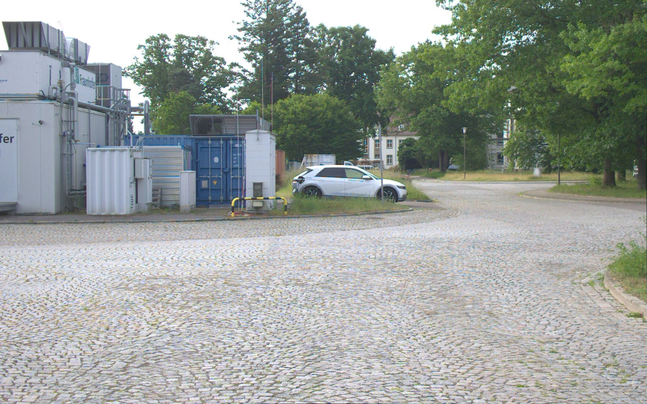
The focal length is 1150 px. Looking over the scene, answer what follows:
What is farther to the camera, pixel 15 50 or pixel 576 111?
pixel 576 111

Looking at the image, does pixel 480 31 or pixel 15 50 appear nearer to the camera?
pixel 15 50

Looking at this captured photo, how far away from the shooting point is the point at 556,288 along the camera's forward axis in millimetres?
15991

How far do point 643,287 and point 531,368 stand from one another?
638 centimetres

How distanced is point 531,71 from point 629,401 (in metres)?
50.7

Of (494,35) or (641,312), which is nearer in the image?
(641,312)

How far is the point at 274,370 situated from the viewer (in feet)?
29.0

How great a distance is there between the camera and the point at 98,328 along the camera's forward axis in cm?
1106

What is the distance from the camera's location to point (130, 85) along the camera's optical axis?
46.7 m

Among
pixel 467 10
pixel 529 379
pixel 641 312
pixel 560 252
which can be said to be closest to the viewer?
pixel 529 379

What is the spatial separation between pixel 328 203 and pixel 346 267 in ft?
63.9

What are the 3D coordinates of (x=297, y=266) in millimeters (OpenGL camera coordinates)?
(-387, -1100, -18604)

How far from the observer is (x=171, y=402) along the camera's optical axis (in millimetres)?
7704

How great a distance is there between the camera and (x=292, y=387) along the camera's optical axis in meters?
8.24

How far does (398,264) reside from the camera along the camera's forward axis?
62.2 feet

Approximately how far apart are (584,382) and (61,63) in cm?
3069

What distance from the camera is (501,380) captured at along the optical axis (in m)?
8.64

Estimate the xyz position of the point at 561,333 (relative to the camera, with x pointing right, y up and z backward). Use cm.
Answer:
(239, -134, -1149)

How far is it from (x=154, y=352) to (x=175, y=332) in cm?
122

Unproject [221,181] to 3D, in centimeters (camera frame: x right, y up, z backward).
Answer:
(-359, 59, -4135)

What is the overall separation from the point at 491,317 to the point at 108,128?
101 feet

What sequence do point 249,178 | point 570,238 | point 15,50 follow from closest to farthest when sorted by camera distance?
1. point 570,238
2. point 15,50
3. point 249,178

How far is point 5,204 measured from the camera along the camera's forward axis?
111 feet
